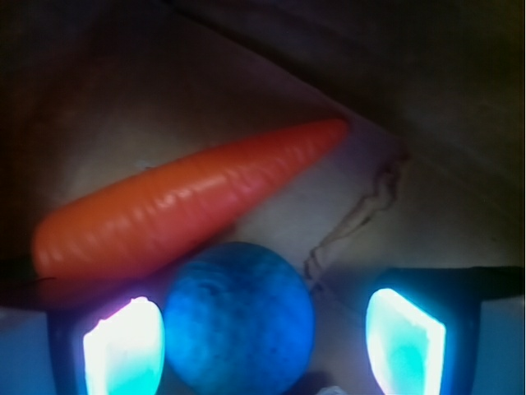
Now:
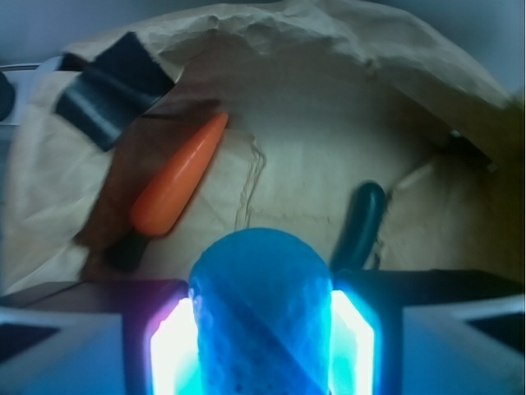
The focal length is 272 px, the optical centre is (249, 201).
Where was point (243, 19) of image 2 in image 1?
out of view
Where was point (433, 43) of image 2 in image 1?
out of view
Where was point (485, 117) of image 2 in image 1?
out of view
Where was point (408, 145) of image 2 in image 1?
out of view
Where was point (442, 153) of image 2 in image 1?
out of view
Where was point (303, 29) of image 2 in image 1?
out of view
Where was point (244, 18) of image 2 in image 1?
out of view
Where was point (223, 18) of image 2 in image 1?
out of view
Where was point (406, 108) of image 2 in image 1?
out of view
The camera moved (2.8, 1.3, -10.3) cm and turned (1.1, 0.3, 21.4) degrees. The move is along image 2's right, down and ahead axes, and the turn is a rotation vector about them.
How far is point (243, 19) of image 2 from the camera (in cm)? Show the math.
Match in image 1: out of view, so can't triangulate
Estimated depth ≈ 8.7 cm
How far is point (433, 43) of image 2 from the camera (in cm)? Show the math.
Match in image 1: out of view, so can't triangulate
Estimated depth ≈ 10.1 cm
